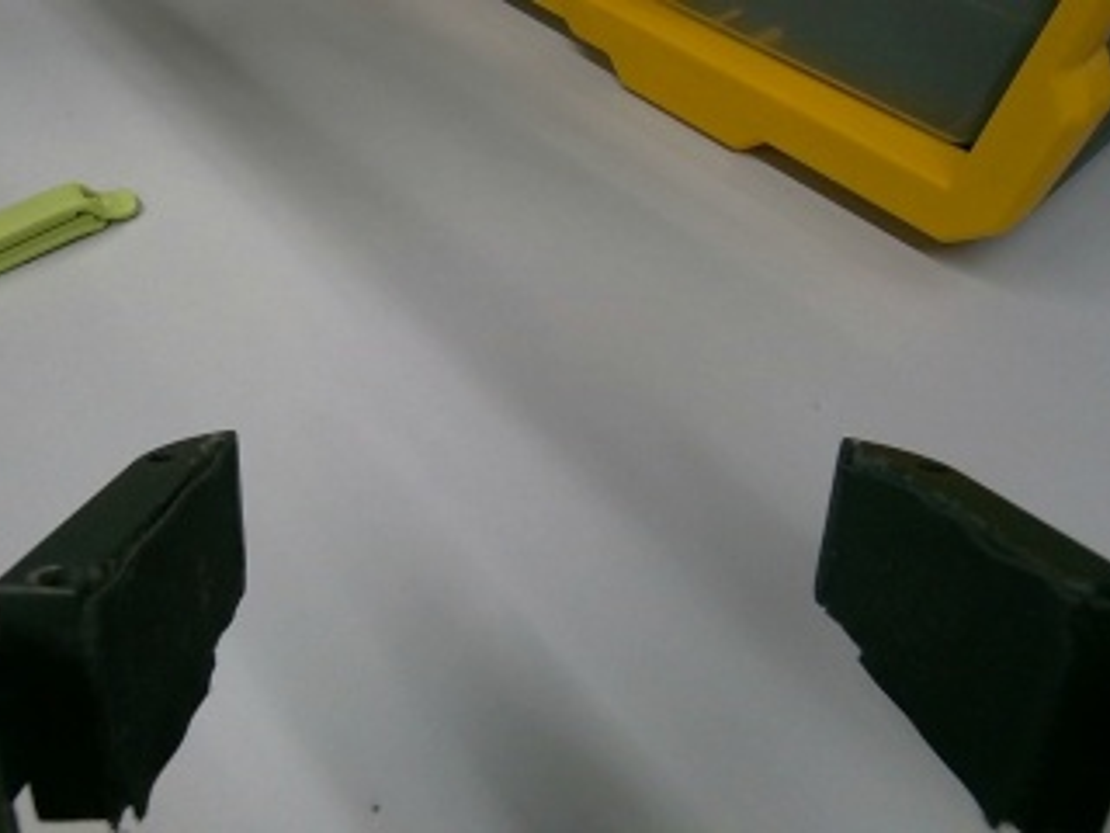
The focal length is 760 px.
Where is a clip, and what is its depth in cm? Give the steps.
Pixel: (19, 241)
Endpoints: (8, 205), (32, 259)
Apparent size = √((32 − 8)² + (259 − 205)²) = 59 px
Real size ≈ 1.7 cm
Depth = focal length × real size ÷ apparent size = 760 × 1.7 ÷ 59 = 21.9 cm
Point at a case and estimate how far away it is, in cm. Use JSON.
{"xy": [834, 119], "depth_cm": 20.9}
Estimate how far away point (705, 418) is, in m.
0.18
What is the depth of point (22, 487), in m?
0.19
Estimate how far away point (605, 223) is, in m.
0.22
